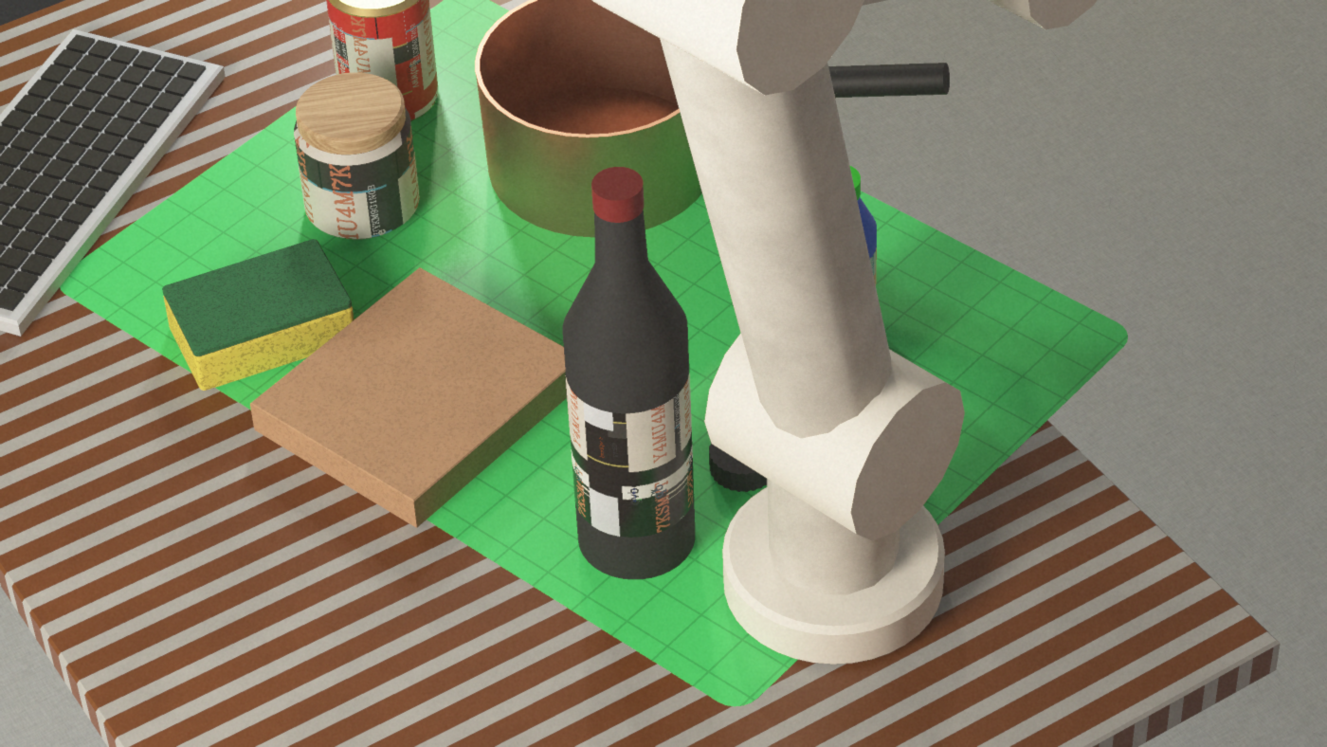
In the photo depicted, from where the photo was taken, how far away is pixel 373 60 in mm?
2333

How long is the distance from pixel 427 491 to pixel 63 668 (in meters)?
0.255

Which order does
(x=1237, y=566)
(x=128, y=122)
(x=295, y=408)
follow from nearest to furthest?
(x=295, y=408), (x=128, y=122), (x=1237, y=566)

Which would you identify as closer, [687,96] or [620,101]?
[687,96]

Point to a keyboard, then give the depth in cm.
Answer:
(82,155), 234.8 cm

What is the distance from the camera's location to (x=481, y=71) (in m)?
2.294

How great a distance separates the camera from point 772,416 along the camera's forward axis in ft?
6.223

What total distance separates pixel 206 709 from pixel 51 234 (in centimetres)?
45.0

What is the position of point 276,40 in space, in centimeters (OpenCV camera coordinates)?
(-29.5, -25.4, 246.0)

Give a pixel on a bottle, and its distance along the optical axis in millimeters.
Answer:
[628,397], 1939 millimeters

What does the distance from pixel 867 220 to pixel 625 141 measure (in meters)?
0.199

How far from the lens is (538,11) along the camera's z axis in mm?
2338

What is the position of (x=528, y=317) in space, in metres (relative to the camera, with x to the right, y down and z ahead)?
(-0.093, -0.039, 2.231)

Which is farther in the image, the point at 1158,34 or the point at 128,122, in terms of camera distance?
the point at 1158,34

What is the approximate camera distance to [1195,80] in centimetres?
376.0

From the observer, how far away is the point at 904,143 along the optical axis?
12.123ft

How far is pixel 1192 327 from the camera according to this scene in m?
3.463

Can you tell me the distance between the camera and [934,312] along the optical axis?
2.221 metres

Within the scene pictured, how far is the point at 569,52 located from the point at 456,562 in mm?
474
